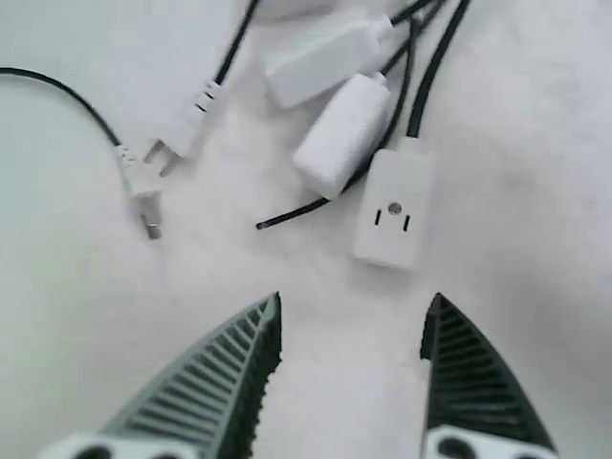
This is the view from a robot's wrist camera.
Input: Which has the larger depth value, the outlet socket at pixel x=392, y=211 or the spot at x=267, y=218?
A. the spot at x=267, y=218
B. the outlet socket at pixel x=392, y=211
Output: A.
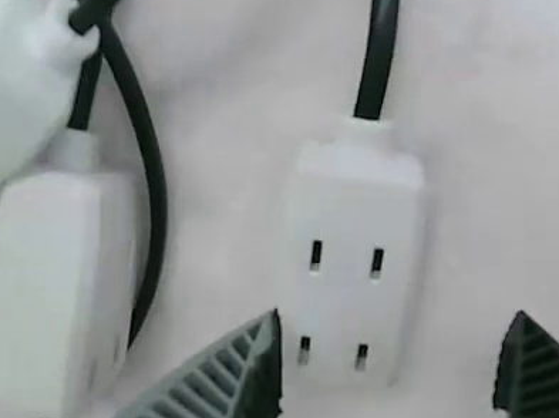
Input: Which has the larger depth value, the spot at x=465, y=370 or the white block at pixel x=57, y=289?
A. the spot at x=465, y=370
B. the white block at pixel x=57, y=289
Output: A.
